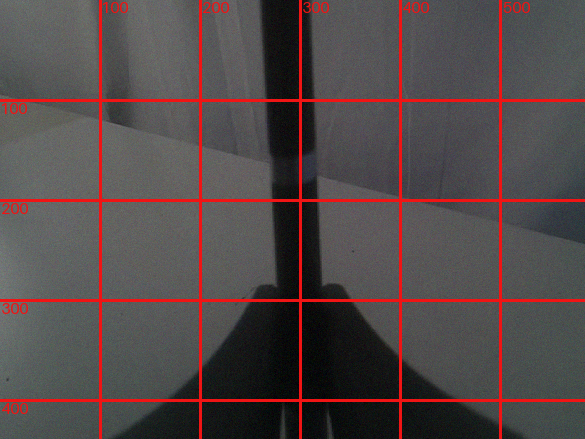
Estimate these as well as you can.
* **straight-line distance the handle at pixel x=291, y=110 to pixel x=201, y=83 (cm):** 92.3
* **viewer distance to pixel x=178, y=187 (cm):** 70.0
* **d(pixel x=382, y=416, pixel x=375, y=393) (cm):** 0.7
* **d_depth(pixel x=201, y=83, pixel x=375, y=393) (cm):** 89.3
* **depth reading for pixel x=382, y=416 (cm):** 6.3
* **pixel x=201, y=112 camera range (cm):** 100.2
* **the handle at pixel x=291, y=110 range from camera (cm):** 8.9
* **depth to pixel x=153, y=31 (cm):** 99.9
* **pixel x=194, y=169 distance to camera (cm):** 75.8
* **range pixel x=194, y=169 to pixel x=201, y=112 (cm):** 28.6
